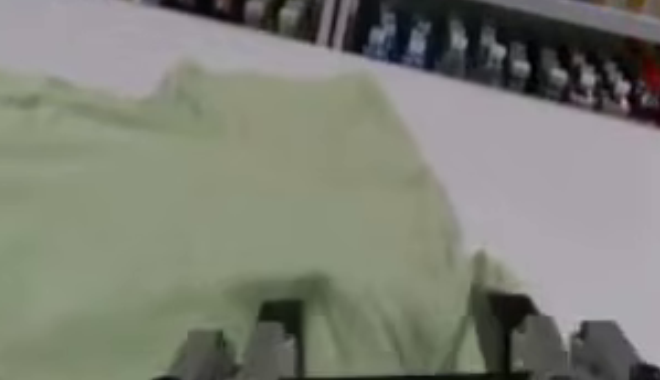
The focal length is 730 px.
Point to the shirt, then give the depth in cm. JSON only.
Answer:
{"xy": [25, 230], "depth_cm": 36.1}

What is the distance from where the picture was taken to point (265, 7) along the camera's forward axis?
4.914ft

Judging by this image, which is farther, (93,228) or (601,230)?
(601,230)

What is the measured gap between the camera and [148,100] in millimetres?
503

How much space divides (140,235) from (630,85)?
1350 mm

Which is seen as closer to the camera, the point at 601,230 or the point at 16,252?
the point at 16,252

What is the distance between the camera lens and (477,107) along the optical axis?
615 millimetres

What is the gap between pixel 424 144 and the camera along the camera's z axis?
0.53 metres

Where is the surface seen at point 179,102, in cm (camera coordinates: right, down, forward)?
(-10.0, -5.9, 51.0)

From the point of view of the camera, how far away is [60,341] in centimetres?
30.5

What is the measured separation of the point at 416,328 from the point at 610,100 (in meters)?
1.24

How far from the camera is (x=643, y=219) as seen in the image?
0.49 m

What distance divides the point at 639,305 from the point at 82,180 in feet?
1.04

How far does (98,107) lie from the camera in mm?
477

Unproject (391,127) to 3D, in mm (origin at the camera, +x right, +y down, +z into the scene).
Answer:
(47, -46, 537)

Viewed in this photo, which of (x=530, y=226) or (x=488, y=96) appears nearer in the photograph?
(x=530, y=226)

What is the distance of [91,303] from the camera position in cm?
32.6

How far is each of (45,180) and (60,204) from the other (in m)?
0.03
